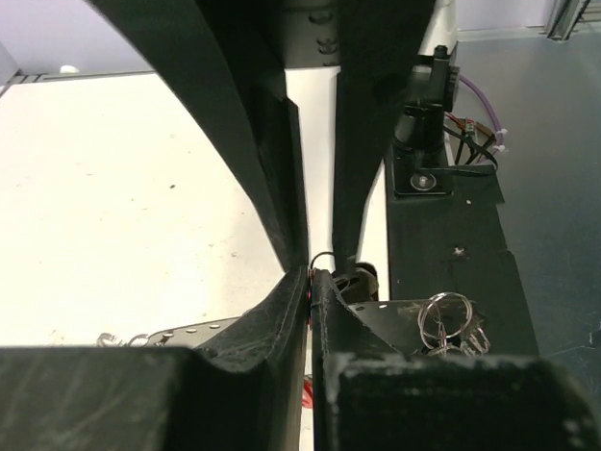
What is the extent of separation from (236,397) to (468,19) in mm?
815

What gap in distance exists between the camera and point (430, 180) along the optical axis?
50.7 centimetres

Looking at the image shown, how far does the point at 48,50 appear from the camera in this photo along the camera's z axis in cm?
85.6

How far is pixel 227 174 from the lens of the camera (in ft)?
1.902

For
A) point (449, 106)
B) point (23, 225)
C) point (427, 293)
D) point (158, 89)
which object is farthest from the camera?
point (158, 89)

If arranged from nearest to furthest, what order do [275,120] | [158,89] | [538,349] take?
[275,120] < [538,349] < [158,89]

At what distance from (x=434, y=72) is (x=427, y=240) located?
17.8cm

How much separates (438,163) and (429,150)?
0.070 ft

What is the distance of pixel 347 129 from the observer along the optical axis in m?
0.109

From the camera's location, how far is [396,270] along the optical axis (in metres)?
0.442

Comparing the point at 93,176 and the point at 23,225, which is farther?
the point at 93,176

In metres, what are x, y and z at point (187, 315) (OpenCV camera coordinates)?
(-0.120, 0.096, 0.450)

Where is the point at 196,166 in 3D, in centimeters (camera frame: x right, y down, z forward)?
(-14.6, -8.3, 60.1)

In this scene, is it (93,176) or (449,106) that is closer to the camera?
(449,106)

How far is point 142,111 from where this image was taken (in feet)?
2.333

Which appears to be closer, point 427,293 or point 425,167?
point 427,293

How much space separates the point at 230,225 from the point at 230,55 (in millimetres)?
434

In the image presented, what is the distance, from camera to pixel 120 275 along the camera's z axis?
0.498m

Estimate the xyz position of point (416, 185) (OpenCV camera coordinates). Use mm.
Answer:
(143, -50, 505)

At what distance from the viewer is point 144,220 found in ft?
1.800

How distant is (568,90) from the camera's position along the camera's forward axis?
23.10 inches

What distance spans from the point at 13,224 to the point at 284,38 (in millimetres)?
596

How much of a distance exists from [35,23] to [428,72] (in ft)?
2.566
